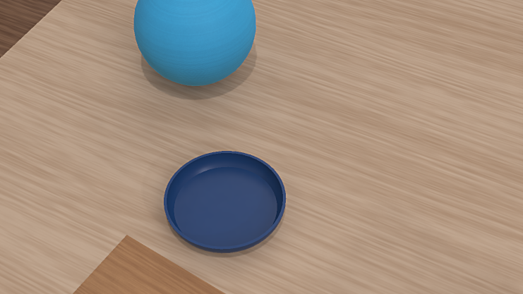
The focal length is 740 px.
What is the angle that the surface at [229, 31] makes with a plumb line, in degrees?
26 deg
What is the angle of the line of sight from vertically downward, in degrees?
41 deg
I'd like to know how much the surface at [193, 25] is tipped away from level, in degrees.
50 deg
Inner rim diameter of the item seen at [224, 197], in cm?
5.6 centimeters
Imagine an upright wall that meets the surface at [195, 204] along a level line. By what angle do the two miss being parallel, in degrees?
90 deg
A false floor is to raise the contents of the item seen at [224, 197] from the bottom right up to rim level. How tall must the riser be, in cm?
0.8 centimeters
